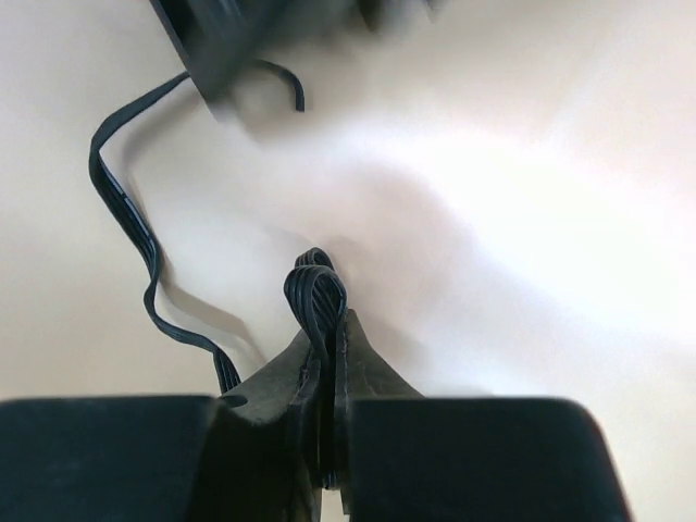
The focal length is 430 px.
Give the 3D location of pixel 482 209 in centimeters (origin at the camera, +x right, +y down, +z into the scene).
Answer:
(4.6, -1.9, 15.0)

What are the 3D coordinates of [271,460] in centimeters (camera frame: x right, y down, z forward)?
(-0.9, 2.3, 5.1)

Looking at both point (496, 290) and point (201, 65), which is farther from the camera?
point (496, 290)

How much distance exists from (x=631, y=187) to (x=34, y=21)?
0.677ft

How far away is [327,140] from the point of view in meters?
0.145

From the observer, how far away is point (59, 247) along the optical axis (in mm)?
151

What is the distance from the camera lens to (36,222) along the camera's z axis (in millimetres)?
149

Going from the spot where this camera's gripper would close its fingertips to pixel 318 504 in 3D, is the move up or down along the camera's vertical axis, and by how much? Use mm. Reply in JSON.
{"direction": "down", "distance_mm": 26}

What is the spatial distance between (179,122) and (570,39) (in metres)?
0.132

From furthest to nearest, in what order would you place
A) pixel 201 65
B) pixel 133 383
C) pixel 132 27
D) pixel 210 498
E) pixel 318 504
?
1. pixel 133 383
2. pixel 132 27
3. pixel 201 65
4. pixel 318 504
5. pixel 210 498

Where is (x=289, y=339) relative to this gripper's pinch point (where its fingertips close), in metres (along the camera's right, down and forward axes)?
(-0.017, 0.009, 0.009)

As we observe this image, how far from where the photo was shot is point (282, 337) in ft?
0.519

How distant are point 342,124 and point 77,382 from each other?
0.137 metres

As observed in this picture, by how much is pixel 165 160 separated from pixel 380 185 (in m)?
0.074

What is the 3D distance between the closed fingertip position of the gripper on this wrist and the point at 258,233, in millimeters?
40

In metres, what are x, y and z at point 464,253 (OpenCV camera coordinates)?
(0.041, -0.004, 0.153)

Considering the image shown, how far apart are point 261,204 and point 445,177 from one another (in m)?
0.064

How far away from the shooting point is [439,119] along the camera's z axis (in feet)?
0.471

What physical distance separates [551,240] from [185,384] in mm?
145

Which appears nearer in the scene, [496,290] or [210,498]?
[210,498]

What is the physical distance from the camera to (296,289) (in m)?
0.125

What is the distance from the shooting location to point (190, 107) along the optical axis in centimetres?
14.2

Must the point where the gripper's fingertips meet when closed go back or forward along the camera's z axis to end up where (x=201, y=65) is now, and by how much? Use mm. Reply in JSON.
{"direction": "back", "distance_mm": 43}

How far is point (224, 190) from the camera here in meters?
0.148

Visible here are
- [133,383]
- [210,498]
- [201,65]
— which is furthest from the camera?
[133,383]

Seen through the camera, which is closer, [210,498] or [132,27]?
[210,498]

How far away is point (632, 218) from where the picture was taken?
150mm
